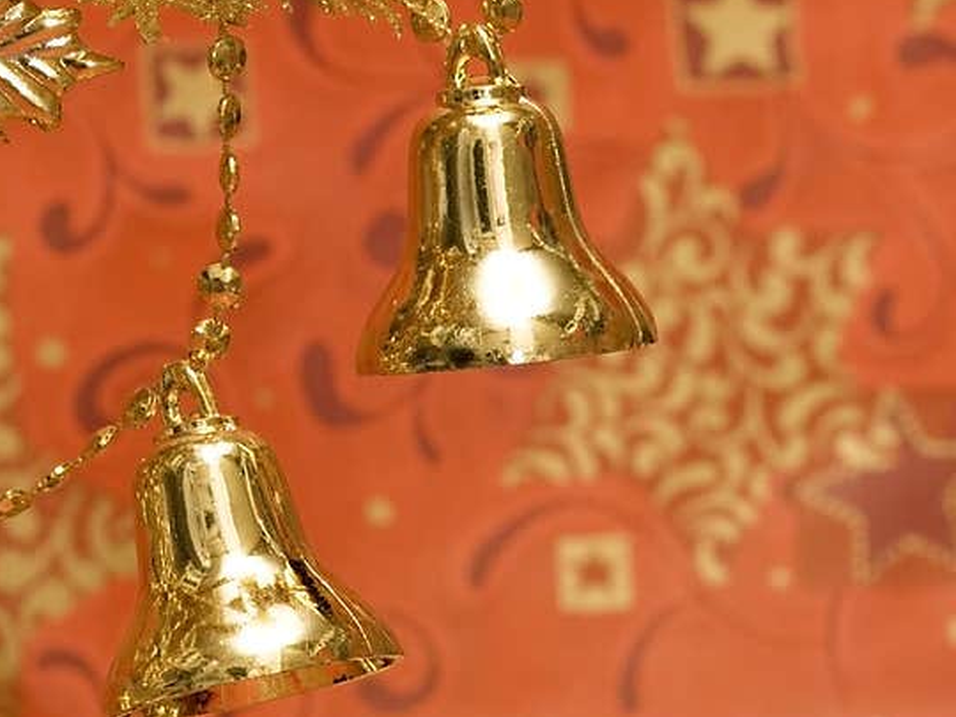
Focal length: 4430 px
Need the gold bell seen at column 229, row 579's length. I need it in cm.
around 3.8 centimeters
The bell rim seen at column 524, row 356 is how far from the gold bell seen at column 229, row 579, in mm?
around 41 millimeters
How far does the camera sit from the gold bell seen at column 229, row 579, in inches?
around 19.1 inches
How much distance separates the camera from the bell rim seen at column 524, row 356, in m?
around 0.490 meters
